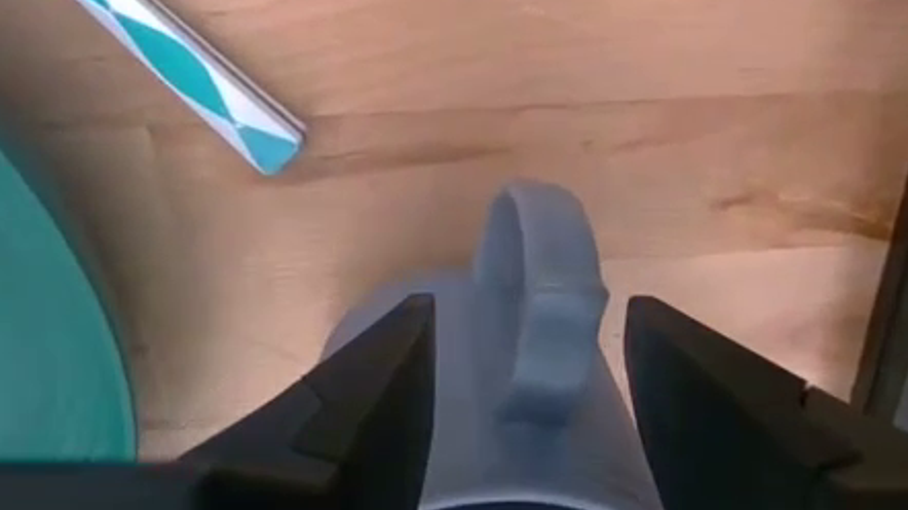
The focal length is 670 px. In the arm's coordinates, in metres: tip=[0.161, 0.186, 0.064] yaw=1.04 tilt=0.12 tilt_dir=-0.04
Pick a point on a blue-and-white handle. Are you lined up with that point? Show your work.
Blue-and-white handle: at (259, 128)
Spot straight below the gripper: (496, 154)
Offset right in the image: about -0.057 m
Offset up in the image: about 0.012 m
Image right, in the arm's axes = (cos(yaw), sin(yaw)) = (cos(1.04), sin(1.04)) = (0.506, 0.862)
Image up, in the arm's axes = (-sin(yaw), cos(yaw)) = (-0.862, 0.506)
Move = offset right * image right + offset up * image up = -0.057 * (0.506, 0.862) + 0.012 * (-0.862, 0.506) = (-0.039, -0.043) m
Goal = tip + move = (0.161, 0.186) + (-0.039, -0.043) = (0.122, 0.143) m
Length of the move = sqrt((-0.039)^2 + (-0.043)^2) = 0.058 m
Lined up (within 0.02 m)? 0.058 >= 0.02, so no
